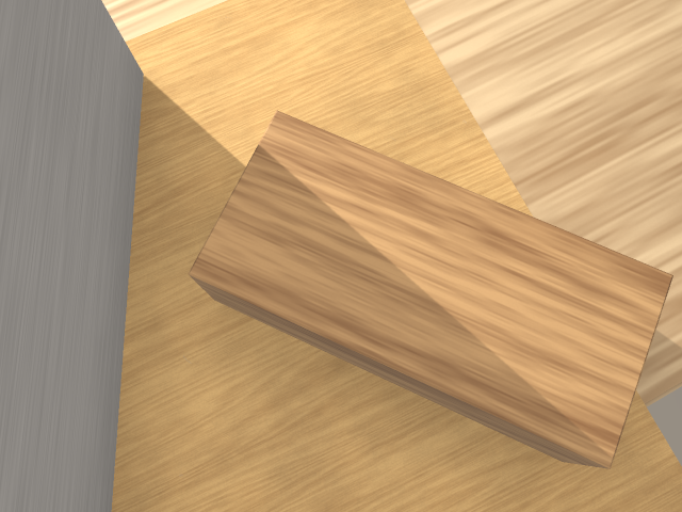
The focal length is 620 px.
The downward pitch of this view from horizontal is 74 deg.
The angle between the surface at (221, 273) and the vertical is 90 deg.
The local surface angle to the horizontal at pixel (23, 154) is 90 deg.
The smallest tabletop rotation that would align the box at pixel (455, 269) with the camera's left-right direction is 25 deg.
